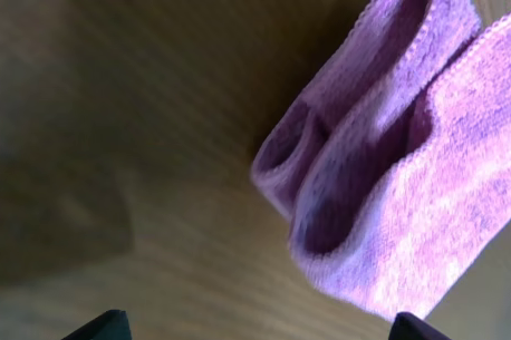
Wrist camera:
To line the gripper up with the cloth at (427, 168), it should move 6 cm to the right and 3 cm up.
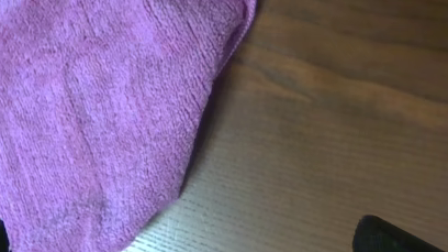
To line the gripper up with the cloth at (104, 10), it should move 5 cm to the left and 3 cm up.
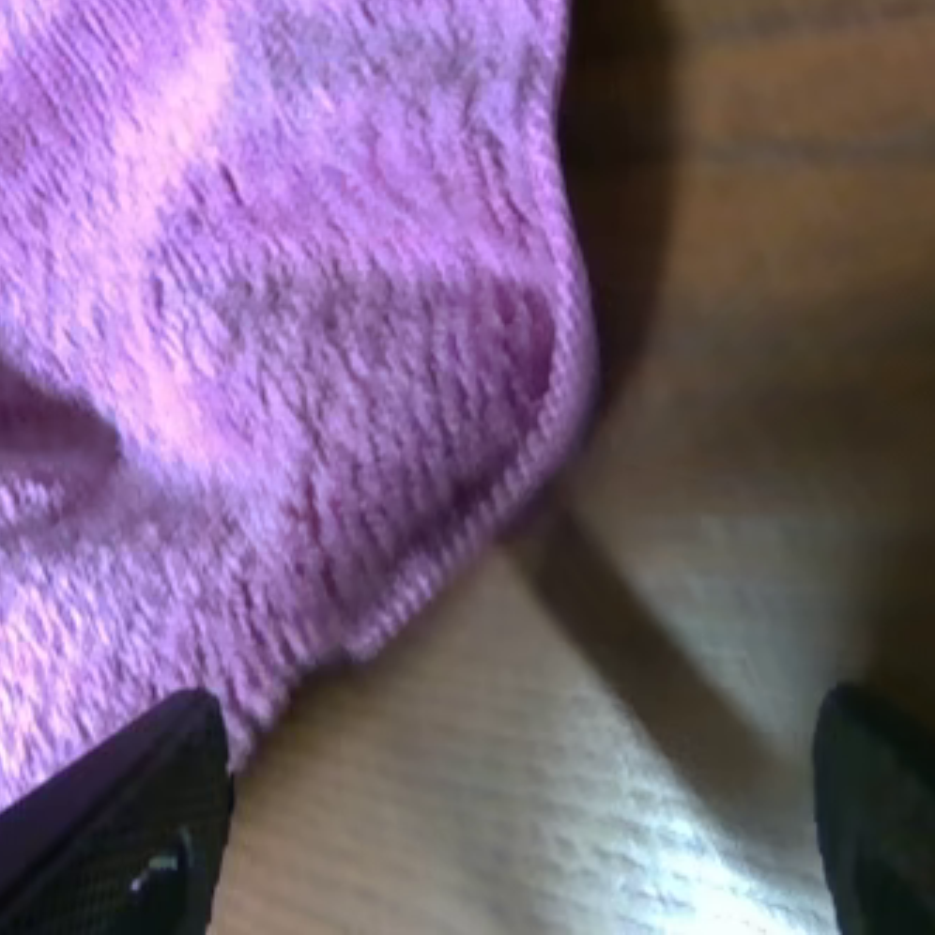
To line the gripper up with the cloth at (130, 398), it should move 6 cm to the left and 1 cm up.
